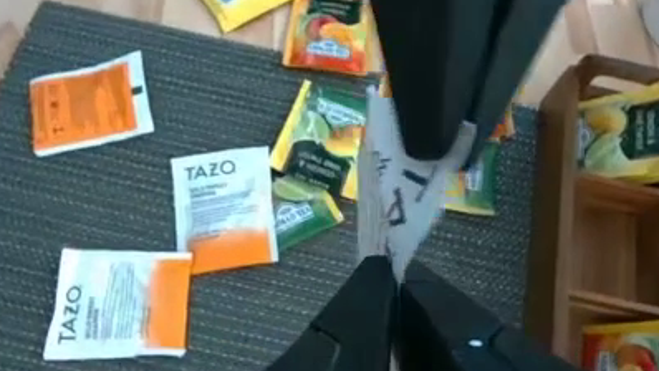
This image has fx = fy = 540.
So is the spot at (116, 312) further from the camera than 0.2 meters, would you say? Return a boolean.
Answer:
true
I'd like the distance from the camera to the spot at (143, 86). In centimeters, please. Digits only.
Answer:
39.6
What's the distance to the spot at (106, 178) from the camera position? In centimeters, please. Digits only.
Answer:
36.9
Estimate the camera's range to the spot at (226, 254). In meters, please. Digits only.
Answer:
0.346
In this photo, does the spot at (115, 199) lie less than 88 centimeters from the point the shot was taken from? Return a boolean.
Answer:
true
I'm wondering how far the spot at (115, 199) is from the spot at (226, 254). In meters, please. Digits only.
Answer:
0.086
